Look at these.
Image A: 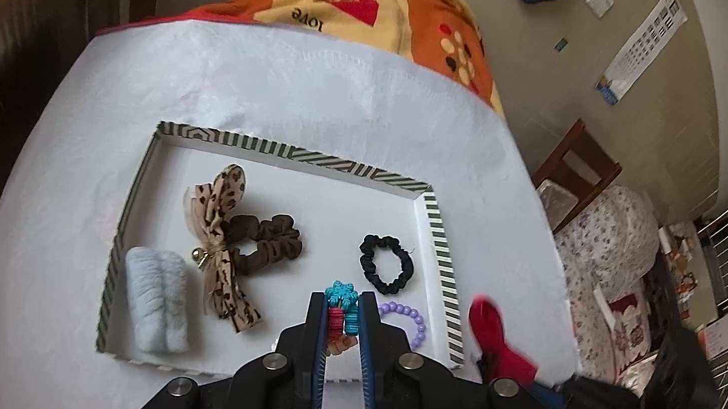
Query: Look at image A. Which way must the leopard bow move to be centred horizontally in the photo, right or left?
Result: Right
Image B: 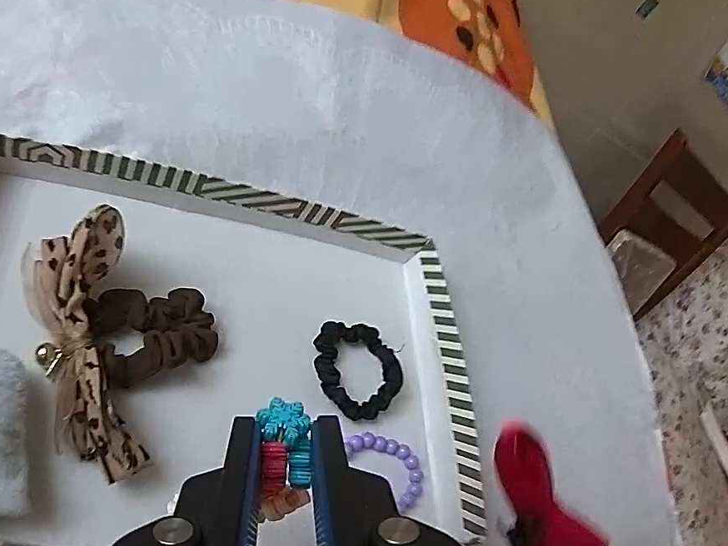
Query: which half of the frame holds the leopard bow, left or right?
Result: Left
